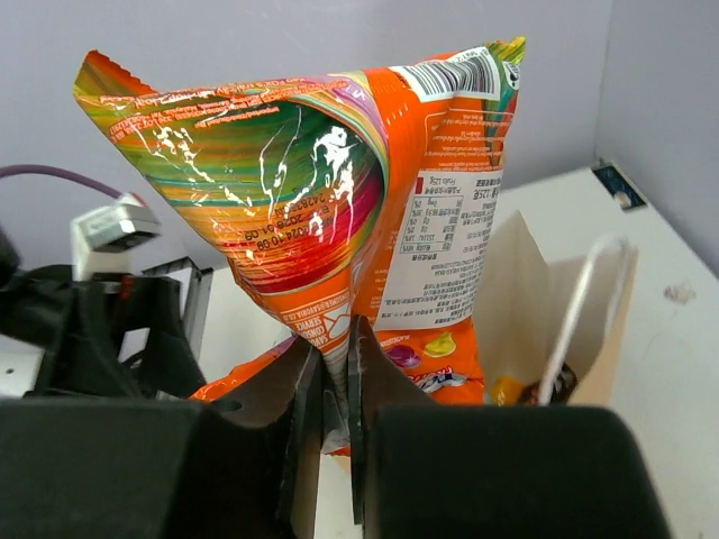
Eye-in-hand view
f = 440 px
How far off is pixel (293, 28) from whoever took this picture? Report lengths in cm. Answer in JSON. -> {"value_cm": 56}
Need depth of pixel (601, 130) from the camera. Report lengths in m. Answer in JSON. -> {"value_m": 0.71}
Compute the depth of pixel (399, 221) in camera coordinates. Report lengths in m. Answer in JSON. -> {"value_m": 0.13}
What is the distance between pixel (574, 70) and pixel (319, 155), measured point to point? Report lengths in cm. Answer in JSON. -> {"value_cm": 70}
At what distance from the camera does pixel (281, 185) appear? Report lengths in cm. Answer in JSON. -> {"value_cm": 9}
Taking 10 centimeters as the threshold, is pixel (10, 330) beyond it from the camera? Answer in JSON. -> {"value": true}
